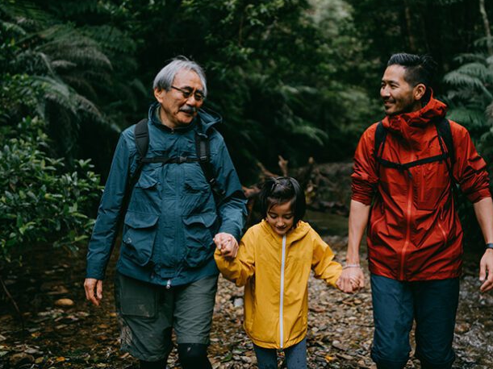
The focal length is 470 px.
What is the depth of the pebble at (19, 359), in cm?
341.6
